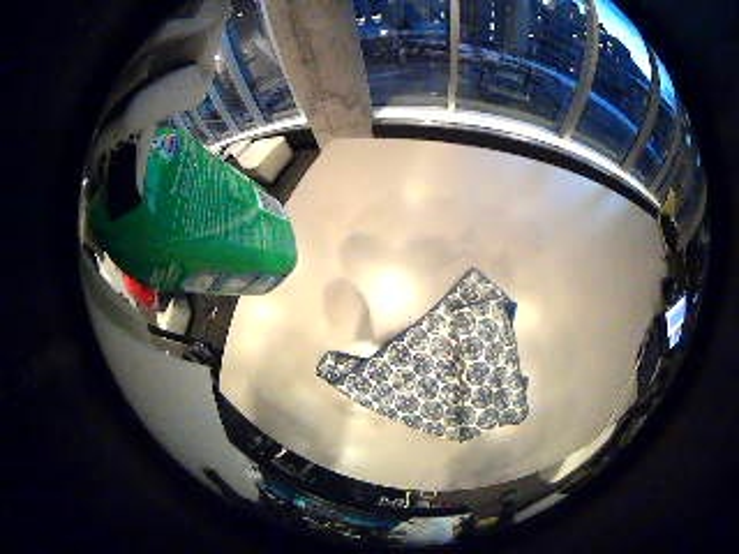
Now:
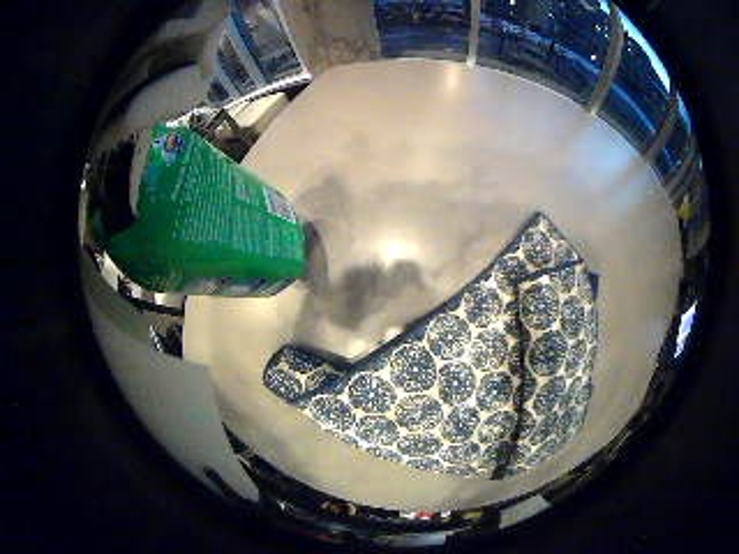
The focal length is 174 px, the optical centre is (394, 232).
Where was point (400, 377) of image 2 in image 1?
[393, 359]
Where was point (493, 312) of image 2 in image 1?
[440, 326]
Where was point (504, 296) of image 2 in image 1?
[447, 318]
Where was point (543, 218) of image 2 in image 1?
[475, 271]
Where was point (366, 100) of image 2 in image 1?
[363, 185]
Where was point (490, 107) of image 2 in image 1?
[450, 187]
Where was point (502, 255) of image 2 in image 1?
[448, 294]
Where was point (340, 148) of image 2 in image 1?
[350, 229]
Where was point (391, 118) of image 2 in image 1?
[382, 205]
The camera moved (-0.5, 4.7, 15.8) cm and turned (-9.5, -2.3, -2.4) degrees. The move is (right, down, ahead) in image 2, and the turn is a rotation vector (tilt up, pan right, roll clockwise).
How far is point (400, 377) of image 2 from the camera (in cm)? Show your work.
In image 1: (393, 359)
Lens distortion: too large to triangulate
Estimated depth ≈ 11.3 cm
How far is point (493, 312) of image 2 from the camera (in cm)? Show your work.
In image 1: (440, 326)
Lens distortion: too large to triangulate
Estimated depth ≈ 14.1 cm
